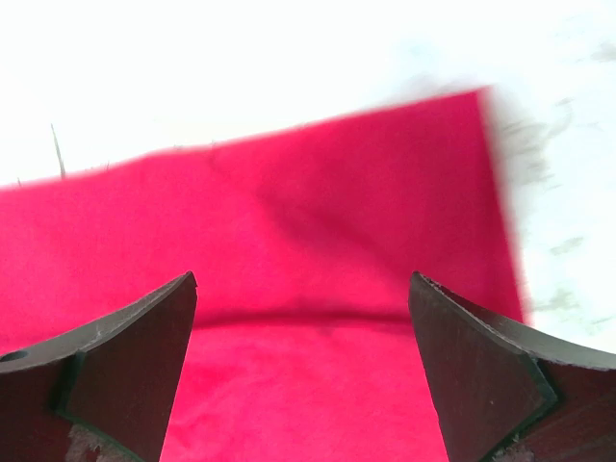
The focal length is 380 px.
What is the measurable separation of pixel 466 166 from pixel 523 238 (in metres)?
0.037

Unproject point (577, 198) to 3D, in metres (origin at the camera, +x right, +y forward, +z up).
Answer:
(0.104, 0.142, 0.013)

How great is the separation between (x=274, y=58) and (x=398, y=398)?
0.566 ft

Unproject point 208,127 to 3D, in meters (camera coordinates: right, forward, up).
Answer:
(-0.051, 0.196, 0.055)

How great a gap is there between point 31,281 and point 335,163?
222 mm

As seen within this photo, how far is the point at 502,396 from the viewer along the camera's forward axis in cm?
7.9

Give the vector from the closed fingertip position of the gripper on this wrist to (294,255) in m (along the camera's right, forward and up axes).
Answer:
(-0.004, 0.035, 0.009)

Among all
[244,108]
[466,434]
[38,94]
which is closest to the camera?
[466,434]

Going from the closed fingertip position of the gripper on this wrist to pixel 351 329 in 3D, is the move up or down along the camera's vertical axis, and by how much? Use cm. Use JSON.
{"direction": "down", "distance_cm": 2.6}

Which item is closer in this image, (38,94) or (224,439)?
(224,439)

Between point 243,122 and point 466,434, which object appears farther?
point 243,122

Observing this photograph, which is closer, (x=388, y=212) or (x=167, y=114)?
(x=388, y=212)

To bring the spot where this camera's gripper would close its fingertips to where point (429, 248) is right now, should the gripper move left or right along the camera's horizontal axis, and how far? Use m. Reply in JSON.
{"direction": "right", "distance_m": 0.055}

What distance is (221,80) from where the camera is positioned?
190 mm

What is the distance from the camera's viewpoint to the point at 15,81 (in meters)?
0.244

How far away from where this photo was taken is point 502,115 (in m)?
0.148

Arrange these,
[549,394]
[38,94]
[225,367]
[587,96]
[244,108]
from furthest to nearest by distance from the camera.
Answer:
1. [38,94]
2. [225,367]
3. [244,108]
4. [587,96]
5. [549,394]

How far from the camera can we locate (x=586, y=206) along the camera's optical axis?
0.142 metres

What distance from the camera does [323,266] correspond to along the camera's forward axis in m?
0.180

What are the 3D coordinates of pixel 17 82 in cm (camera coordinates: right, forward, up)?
(-18.9, 24.4, 9.8)

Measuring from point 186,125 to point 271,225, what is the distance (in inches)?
2.89

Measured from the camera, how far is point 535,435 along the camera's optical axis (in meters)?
0.069

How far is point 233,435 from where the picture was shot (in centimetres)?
21.3

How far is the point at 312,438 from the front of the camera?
0.645ft

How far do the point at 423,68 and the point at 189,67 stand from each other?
0.119 metres

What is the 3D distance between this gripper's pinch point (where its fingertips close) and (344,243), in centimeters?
3.6

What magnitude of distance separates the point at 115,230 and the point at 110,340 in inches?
6.01
